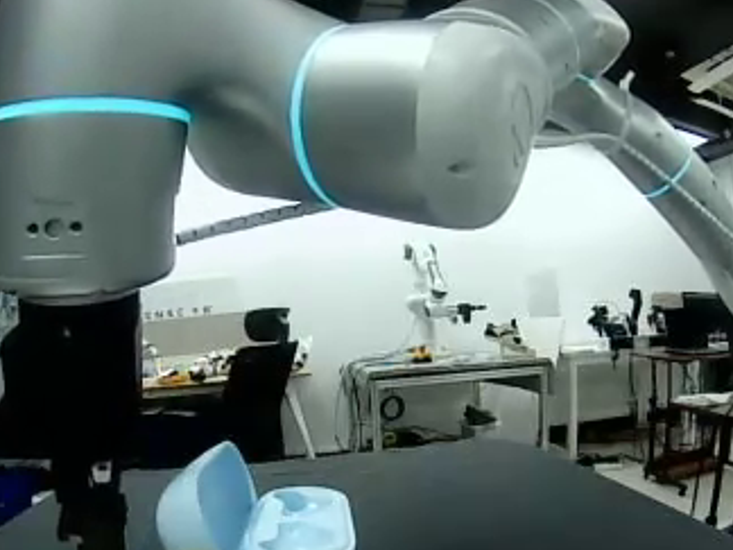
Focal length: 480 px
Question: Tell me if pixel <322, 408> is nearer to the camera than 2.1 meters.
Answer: no

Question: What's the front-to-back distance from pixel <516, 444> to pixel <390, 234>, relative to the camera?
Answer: ~2.55 meters

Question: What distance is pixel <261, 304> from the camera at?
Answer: ~3.01 meters

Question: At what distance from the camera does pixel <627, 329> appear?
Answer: ~2.72 meters

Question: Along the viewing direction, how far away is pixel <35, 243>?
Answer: ~0.15 meters

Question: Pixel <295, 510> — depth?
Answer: ~0.10 meters

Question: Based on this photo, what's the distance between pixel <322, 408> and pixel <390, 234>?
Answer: ~1.23 meters

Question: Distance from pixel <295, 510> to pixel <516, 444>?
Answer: ~0.63 meters

